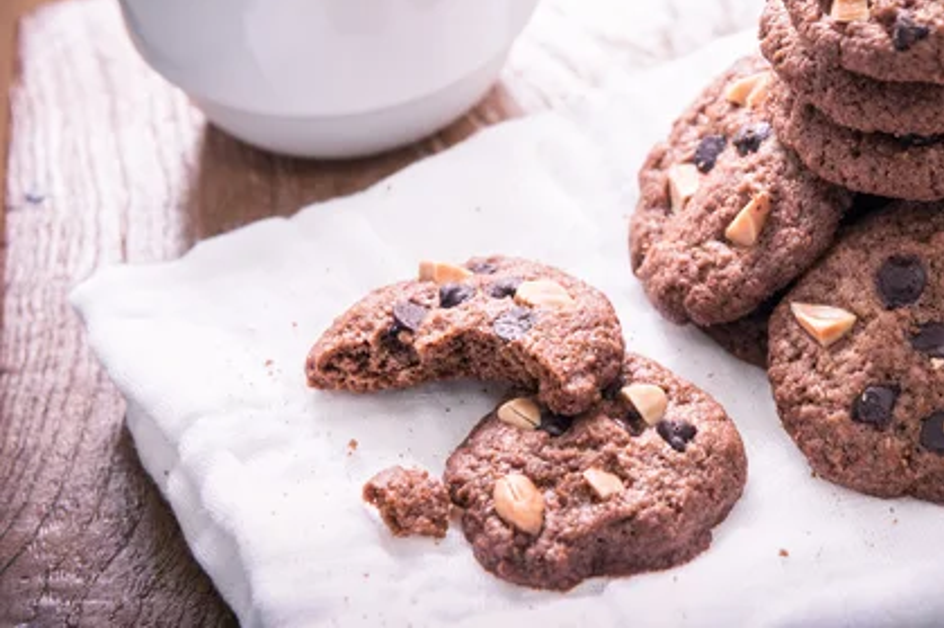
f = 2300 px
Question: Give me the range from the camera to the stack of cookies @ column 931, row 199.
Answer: Roughly 0.415 m

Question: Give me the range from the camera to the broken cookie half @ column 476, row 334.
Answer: Roughly 0.426 m

